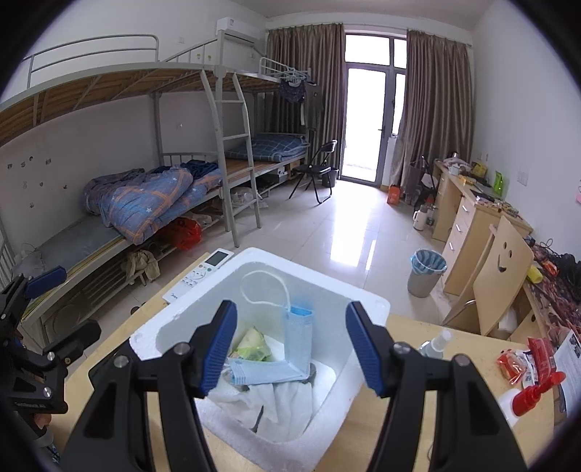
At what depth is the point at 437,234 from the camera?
2.012 meters

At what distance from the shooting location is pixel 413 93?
7.215ft

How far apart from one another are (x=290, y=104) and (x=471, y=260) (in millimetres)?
3325

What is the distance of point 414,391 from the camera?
5.1 centimetres

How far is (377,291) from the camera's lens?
4.789 feet

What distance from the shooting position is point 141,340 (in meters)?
0.143

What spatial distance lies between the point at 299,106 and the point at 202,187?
2.466m

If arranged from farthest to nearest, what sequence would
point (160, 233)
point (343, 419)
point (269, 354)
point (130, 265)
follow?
point (160, 233), point (130, 265), point (269, 354), point (343, 419)

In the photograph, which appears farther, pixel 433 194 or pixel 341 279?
pixel 433 194

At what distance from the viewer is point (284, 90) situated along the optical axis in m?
2.094

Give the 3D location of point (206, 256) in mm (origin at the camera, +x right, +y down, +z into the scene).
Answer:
(-199, 22, 496)

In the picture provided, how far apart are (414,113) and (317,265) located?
2587mm

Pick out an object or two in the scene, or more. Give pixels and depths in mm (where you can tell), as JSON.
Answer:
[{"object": "white foam box", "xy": [369, 307]}, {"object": "clear spray bottle", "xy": [434, 343]}, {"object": "light blue face mask", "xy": [296, 341], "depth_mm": 235}, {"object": "grey waste bin", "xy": [427, 272], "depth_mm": 1248}, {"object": "red cap", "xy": [527, 396]}, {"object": "white towel", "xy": [269, 399], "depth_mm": 200}]

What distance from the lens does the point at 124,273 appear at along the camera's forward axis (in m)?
1.341

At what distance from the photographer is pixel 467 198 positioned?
116.4 centimetres

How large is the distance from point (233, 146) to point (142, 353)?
3.356 meters

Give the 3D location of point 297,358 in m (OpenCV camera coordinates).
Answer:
(0.008, 0.132, 0.242)

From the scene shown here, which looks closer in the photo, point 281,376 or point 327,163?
point 281,376
